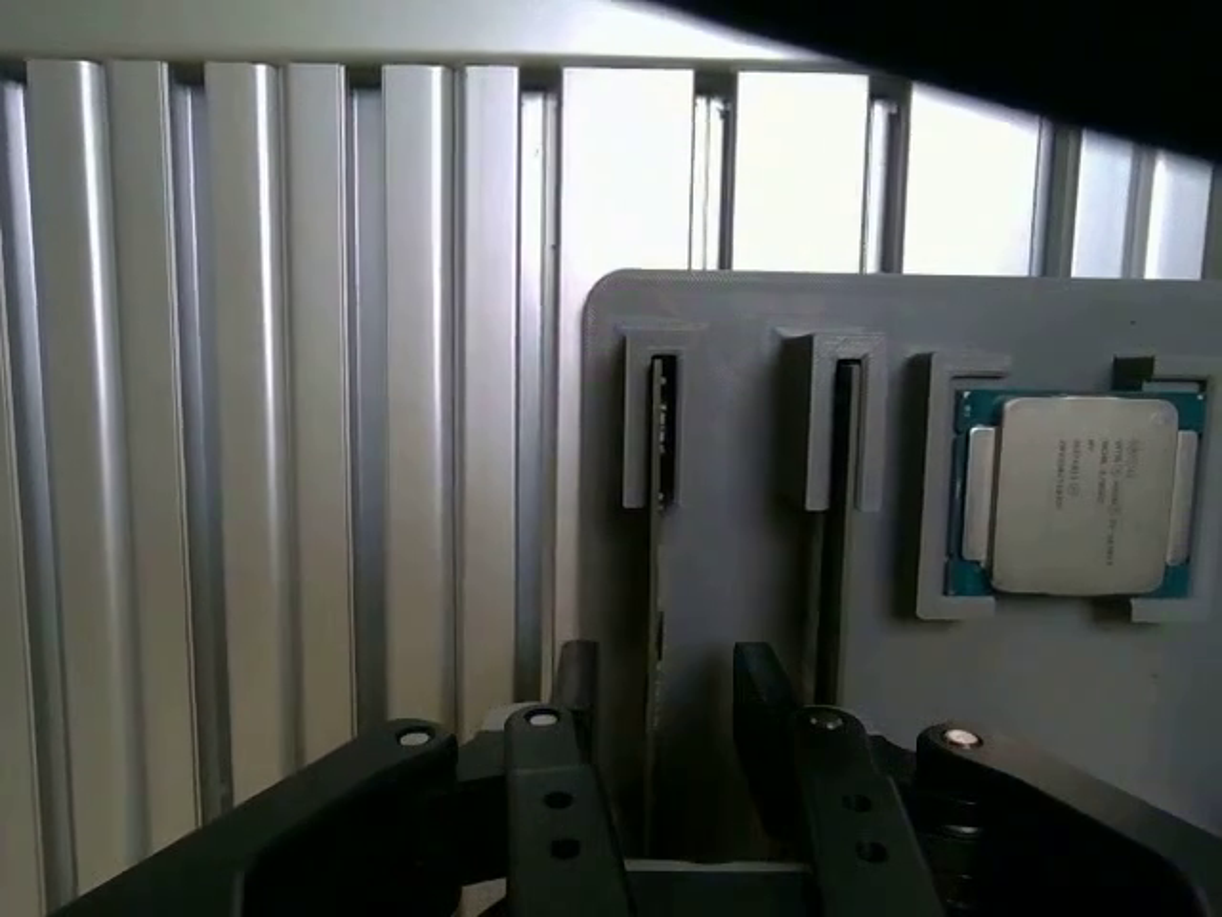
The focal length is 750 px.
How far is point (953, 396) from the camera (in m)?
0.160
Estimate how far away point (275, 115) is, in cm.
17.3
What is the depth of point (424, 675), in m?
0.184
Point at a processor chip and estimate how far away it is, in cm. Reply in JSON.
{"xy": [1083, 463], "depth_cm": 15.7}
